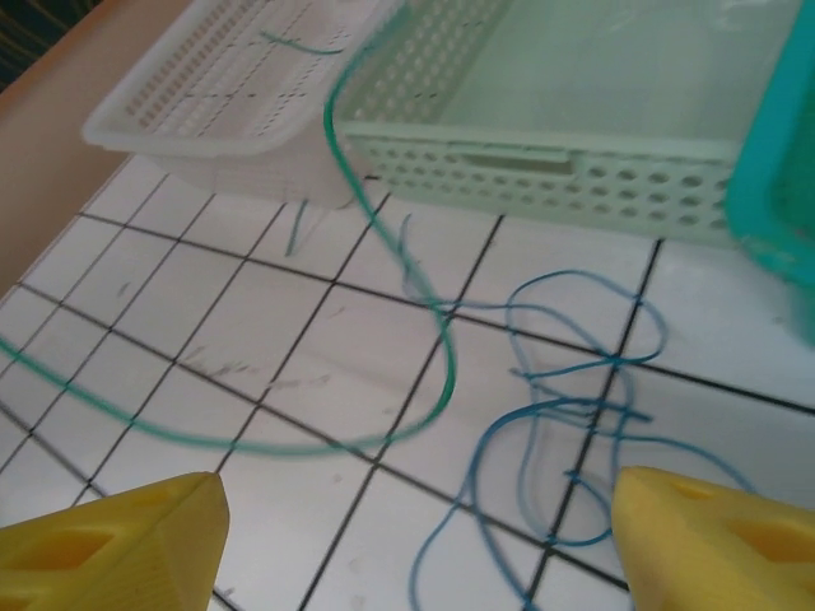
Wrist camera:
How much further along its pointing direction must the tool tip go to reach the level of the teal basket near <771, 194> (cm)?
9.5 cm
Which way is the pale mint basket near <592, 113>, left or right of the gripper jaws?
Right
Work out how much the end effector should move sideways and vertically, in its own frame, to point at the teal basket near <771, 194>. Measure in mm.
116 mm right and 34 mm up
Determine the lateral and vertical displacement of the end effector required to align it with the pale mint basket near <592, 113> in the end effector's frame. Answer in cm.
12.8 cm right and 3.9 cm up
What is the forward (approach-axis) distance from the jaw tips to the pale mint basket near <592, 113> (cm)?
31.1 cm
